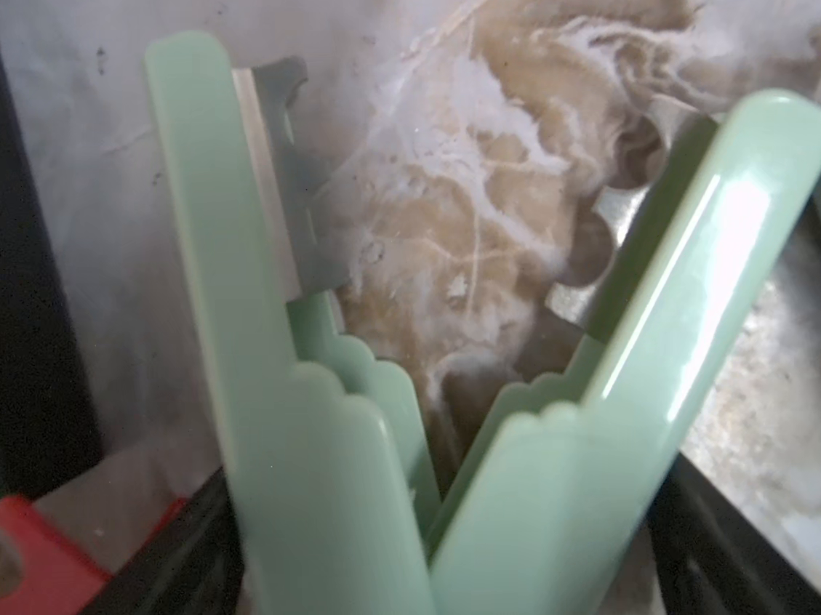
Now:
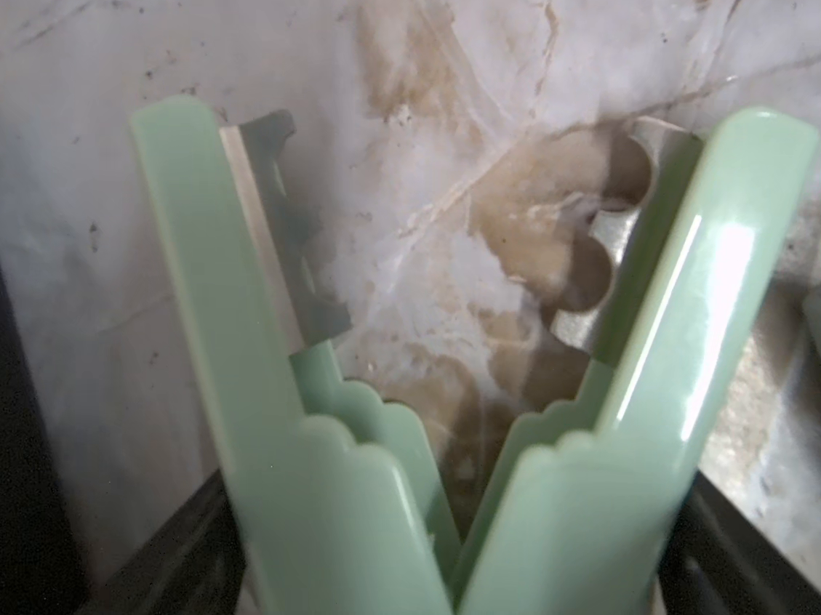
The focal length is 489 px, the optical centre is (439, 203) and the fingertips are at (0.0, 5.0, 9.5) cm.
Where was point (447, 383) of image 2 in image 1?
[443, 203]
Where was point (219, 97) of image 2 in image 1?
out of view
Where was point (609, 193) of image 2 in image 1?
[613, 17]
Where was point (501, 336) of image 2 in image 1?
[498, 157]
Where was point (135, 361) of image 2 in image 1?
[137, 182]
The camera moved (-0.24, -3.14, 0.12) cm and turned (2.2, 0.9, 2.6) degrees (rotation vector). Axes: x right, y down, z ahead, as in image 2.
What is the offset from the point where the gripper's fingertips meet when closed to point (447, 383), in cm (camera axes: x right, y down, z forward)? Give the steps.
Same point in image 1: (443, 203)
Lens distortion: small
Without the rotation = (443, 203) rotated by (-2.2, -0.9, -2.6) degrees = (436, 222)
Parallax in y = 222 - 383 = -161 px
Pixels from centre = 222 - 203 = 19 px
Depth = (focal length · move down - pixels from centre · move ahead) / parallax = (489 · (-3.14) - 19 · 0.12) / (-161) = (-1535.46 - 2.28) / (-161) = -1537.74 / (-161) = 9.6 cm
Right of the camera ≈ 0.2 cm
Down from the camera ≈ 3.3 cm
From the fingertips = (right, down, depth) - fingertips = (0.2, 3.3, 9.6) - (0.0, 5.0, 9.5) = (0.2, -1.7, 0.1) cm
Would closing now pinch that exact spot? maybe
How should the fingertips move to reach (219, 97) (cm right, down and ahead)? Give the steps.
Same point in image 1: out of view, so can't triangulate
Depth ≈ 11.3 cm
Right of the camera ≈ -5.1 cm
Down from the camera ≈ -2.3 cm
From the fingertips = (right, down, depth) - fingertips = (-5.1, -2.3, 11.3) - (0.0, 5.0, 9.5) = (-5.1, -7.3, 1.8) cm
Would closing now pinch that exact spot? no
